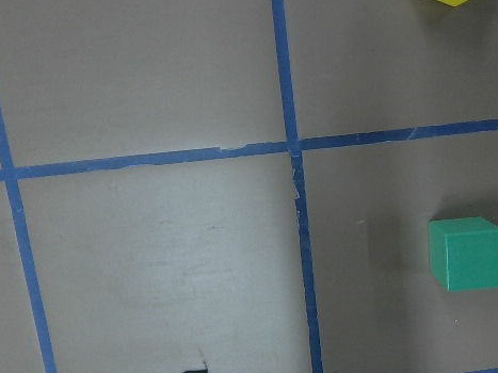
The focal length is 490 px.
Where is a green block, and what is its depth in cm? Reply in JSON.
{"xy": [466, 246], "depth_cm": 39.9}
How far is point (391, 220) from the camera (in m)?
0.442
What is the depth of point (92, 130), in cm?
40.9
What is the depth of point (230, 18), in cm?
40.0
